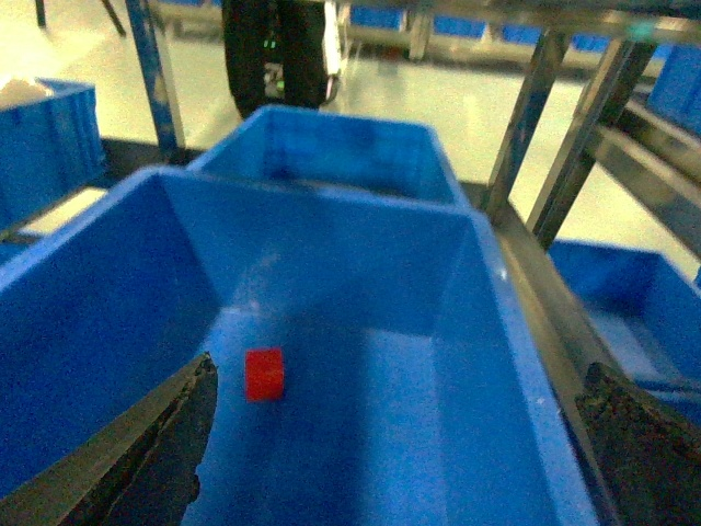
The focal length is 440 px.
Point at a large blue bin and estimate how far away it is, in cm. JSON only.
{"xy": [392, 158], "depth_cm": 87.3}
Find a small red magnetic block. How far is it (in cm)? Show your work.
Position in the image: (264, 362)
Endpoints: (262, 349), (265, 399)
Span in pixels = √((265 - 262)² + (399 - 349)²) = 50 px
Actual span ≈ 5.0 cm
Depth = focal length × actual span / span in pixels = 440 × 5.0 / 50 = 44.0 cm
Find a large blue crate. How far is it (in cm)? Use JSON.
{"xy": [52, 153], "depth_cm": 74.3}
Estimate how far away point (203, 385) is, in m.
0.089
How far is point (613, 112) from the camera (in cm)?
74.0
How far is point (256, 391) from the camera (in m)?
0.430
